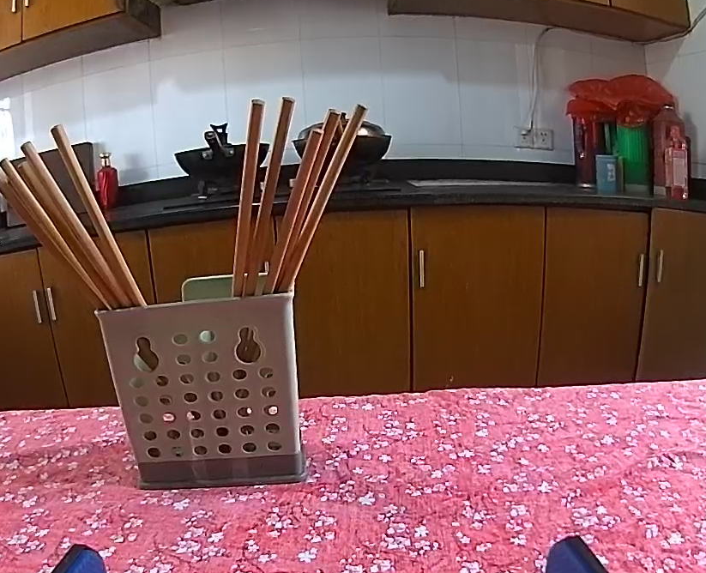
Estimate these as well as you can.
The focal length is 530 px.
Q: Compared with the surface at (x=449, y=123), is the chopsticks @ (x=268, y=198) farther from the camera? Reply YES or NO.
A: NO.
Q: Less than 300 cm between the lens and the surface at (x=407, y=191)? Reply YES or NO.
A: YES.
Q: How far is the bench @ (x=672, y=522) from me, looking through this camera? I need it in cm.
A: I'd say 29.0 cm.
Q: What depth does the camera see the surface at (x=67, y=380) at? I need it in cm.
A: I'd estimate 157.8 cm.
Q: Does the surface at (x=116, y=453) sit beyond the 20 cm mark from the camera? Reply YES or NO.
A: YES.
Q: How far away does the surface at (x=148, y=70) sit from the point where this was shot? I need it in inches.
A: 76.3 in.
